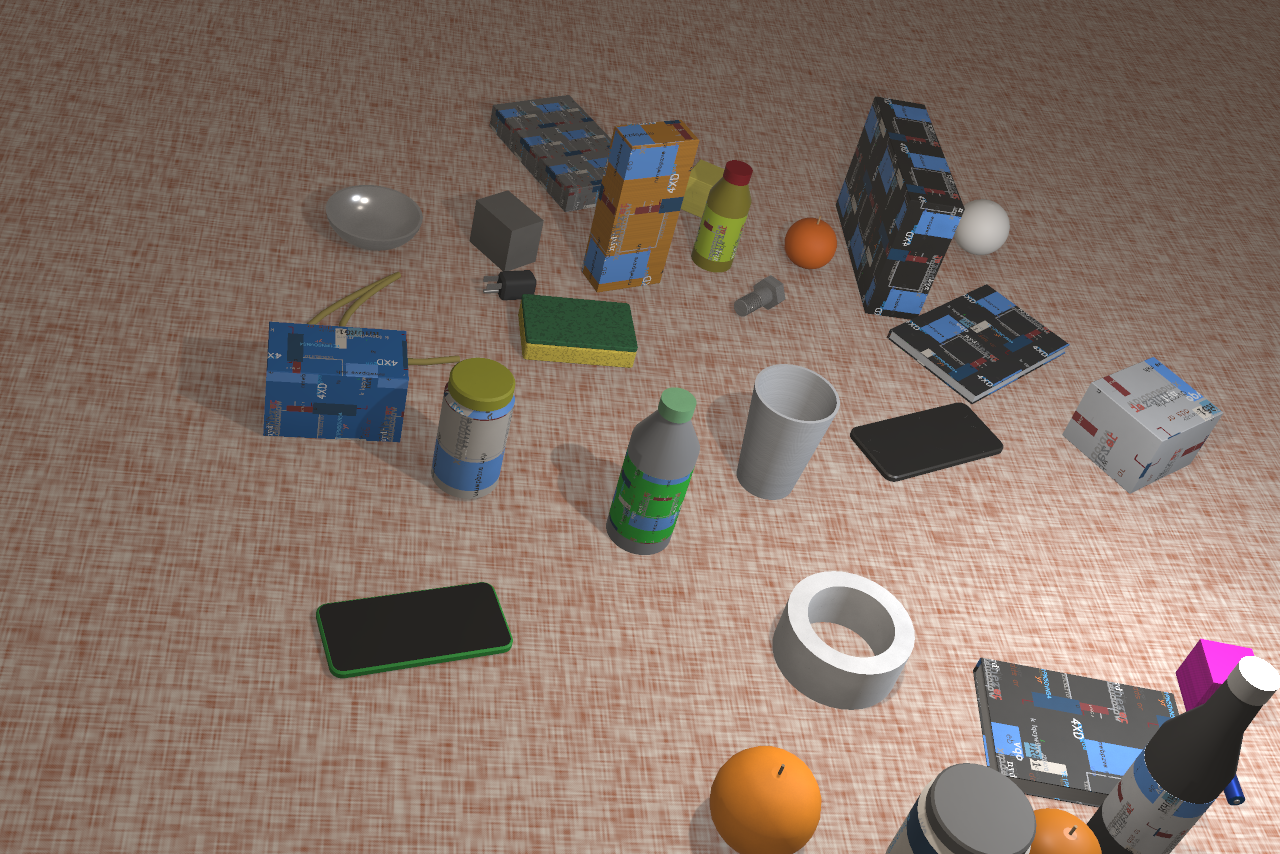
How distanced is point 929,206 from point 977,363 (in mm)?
182

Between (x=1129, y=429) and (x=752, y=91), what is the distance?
0.752 meters

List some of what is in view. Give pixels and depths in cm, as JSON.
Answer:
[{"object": "jar", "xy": [473, 428], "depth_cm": 121.4}, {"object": "bottle", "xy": [1183, 767], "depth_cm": 103.5}]

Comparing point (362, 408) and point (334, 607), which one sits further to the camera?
point (362, 408)

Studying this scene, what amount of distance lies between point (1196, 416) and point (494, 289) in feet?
2.408

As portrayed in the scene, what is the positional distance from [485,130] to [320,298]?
1.301 feet

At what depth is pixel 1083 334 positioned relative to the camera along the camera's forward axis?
1.684 m

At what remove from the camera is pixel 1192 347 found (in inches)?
67.48

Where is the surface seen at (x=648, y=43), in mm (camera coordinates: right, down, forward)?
(12, -529, 1987)

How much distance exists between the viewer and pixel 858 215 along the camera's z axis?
5.526 feet

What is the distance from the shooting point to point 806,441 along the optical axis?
1.301 m

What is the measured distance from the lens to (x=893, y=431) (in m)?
1.463

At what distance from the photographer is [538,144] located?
5.499 feet

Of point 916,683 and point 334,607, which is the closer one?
point 334,607

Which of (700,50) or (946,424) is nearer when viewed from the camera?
(946,424)

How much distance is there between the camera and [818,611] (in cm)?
124.7

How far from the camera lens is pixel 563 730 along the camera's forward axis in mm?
1118

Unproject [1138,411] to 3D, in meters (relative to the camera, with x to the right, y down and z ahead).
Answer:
(0.506, -0.016, 1.461)
